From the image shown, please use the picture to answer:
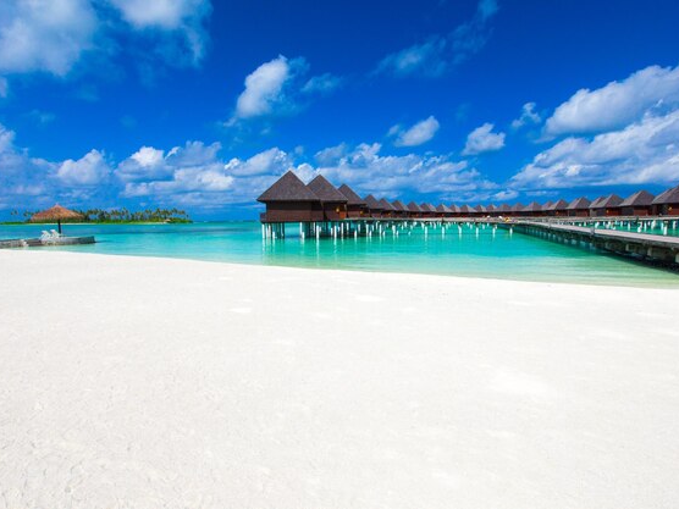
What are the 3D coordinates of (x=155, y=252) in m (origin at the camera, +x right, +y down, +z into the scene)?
(-10.62, -0.14, 23.93)

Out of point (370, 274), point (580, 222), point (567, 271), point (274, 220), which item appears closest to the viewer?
point (370, 274)

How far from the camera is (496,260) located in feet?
55.2

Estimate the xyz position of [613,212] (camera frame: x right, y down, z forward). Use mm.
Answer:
(31374, -4766, 48596)

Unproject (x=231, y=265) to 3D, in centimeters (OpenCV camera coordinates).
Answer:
(-305, 31, 1172)

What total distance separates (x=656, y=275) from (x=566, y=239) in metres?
16.9

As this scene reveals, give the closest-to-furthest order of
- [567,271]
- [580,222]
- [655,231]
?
[567,271] < [655,231] < [580,222]

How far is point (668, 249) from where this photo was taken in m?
13.2

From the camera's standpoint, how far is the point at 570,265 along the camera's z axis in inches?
581

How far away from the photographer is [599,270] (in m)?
13.1

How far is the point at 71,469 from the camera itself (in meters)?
2.06

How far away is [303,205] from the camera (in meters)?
28.4

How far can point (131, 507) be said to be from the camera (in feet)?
5.93

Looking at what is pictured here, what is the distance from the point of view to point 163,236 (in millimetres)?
48186

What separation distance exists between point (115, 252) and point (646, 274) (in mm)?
24080

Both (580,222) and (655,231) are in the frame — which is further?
(580,222)

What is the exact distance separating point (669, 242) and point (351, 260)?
33.3 feet

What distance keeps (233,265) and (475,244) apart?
64.8ft

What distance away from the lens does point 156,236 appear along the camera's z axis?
48483 mm

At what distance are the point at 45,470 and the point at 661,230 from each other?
4991 cm

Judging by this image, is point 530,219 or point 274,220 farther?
point 530,219

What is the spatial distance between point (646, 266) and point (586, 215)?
144ft

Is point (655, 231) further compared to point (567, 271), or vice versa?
point (655, 231)
